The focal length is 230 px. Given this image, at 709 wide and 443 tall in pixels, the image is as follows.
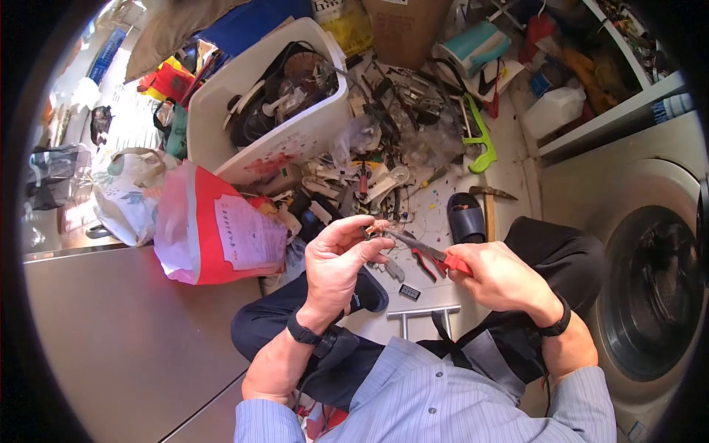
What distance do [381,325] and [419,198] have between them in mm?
465

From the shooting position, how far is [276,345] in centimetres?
28.7

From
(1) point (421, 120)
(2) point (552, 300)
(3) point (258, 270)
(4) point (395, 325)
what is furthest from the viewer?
(4) point (395, 325)

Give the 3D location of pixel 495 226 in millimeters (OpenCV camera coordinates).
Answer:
(418, -7, 674)

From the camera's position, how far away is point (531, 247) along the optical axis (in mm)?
363

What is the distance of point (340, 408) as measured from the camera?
36.6 centimetres

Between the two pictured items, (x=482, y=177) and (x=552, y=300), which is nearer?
(x=552, y=300)

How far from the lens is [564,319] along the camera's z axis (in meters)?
0.198

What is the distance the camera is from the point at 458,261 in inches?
10.29

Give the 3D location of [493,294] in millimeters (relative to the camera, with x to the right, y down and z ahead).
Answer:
(141, 74, 224)

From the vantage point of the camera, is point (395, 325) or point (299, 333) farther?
point (395, 325)

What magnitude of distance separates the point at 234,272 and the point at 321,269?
1.027ft

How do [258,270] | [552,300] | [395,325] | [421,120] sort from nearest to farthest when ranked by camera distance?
[552,300] → [258,270] → [421,120] → [395,325]

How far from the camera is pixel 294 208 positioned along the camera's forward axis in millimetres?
720

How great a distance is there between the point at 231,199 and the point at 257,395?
1.497 feet

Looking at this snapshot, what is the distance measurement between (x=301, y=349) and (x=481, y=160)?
64.1cm

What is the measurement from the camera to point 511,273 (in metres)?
0.226

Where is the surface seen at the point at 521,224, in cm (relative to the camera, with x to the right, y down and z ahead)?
(35.5, -1.1, 44.4)

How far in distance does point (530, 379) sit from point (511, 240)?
313 mm

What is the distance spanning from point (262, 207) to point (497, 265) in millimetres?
651

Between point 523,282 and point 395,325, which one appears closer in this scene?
point 523,282

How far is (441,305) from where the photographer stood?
736 millimetres

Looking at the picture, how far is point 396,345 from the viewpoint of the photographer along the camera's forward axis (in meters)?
0.425
